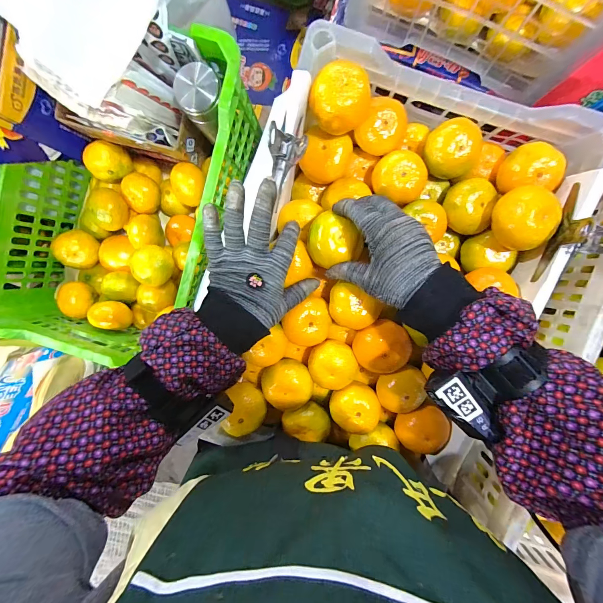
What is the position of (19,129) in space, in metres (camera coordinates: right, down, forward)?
(-0.394, -0.240, 0.416)

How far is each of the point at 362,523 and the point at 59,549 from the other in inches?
8.21

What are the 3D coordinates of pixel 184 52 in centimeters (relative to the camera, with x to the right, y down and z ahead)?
(-15.8, -33.8, 40.4)

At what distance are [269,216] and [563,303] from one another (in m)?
0.396

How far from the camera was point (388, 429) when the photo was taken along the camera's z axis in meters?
0.417

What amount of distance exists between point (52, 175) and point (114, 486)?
50.7cm

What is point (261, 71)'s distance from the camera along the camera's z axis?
600 mm

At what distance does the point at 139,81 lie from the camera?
0.366m

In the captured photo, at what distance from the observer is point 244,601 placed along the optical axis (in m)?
0.144

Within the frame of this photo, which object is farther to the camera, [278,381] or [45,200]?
[45,200]

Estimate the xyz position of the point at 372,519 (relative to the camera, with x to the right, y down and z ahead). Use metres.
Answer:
(0.045, 0.137, 0.187)

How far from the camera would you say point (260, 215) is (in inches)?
12.21

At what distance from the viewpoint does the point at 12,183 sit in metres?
0.437

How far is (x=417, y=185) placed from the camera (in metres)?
0.373

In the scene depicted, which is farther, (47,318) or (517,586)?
(47,318)

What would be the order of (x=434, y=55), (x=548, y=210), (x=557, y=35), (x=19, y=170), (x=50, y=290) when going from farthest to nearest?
(x=50, y=290) > (x=434, y=55) > (x=19, y=170) > (x=557, y=35) > (x=548, y=210)

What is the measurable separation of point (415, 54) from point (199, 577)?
0.690 meters

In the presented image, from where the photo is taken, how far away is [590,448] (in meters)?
0.217

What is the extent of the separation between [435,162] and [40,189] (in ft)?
1.977

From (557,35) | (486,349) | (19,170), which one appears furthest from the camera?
(19,170)

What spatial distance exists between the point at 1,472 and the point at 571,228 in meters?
0.570

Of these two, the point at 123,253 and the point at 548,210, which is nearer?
the point at 548,210

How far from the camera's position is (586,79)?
14.50 inches
